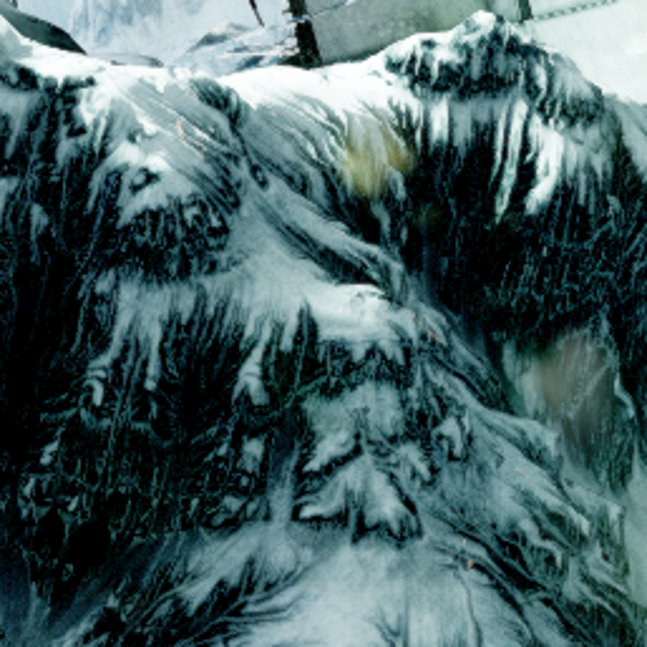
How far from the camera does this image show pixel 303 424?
1113 millimetres

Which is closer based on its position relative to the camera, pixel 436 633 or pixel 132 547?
pixel 436 633

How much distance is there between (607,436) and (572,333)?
0.97ft

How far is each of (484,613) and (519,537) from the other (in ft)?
0.71

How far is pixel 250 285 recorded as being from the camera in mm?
1133

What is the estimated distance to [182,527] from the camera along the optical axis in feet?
3.65

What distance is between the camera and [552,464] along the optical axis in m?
1.50

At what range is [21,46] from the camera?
3.83ft

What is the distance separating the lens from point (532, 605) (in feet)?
4.11

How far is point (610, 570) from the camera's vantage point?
1.49 metres

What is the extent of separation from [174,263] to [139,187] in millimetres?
106

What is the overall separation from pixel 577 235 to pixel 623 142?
0.33 metres

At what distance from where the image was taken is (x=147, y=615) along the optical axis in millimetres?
1106

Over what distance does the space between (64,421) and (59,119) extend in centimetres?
39

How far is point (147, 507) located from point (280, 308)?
31cm

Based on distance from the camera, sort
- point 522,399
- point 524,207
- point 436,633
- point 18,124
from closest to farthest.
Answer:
point 436,633 → point 18,124 → point 524,207 → point 522,399

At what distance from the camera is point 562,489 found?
145 centimetres

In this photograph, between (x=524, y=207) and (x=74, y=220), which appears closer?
(x=74, y=220)

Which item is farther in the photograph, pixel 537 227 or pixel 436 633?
pixel 537 227

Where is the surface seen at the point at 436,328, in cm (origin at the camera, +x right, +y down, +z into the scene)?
(21, 1, 143)

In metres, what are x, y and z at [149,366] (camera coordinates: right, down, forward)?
(-0.21, 0.05, 1.07)

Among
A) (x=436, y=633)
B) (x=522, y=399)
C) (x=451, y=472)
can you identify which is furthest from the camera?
(x=522, y=399)

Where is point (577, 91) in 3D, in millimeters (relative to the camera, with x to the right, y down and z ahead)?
(559, -509, 1662)
